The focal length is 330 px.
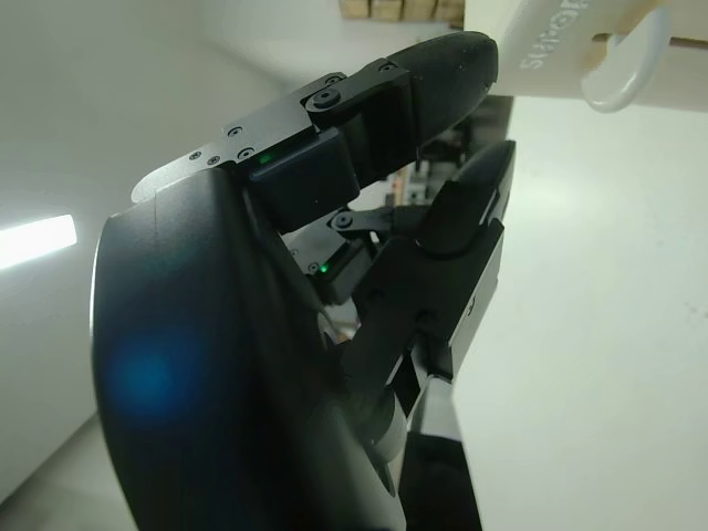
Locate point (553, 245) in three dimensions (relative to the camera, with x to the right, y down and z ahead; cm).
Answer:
(24.4, -1.4, 38.5)

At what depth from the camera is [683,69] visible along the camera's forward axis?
0.416 ft

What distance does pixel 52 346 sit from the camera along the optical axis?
279.7cm

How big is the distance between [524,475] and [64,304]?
3.576 meters

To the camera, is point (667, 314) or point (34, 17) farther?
point (34, 17)

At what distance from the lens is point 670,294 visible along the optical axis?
0.747ft

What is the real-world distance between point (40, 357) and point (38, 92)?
2.111 metres

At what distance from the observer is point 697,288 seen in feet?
0.681

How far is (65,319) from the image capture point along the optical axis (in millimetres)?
2846

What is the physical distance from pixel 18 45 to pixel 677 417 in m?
3.367

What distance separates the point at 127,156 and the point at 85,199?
1.736 ft

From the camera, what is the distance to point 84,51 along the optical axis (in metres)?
2.446

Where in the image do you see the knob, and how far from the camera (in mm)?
(625, 66), 111 mm

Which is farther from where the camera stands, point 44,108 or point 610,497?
point 44,108

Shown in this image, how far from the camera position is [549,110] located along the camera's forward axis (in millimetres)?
418

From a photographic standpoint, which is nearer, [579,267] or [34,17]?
[579,267]

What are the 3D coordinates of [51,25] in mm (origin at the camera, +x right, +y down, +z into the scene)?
(-2042, -1604, 2192)

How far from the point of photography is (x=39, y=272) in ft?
8.507
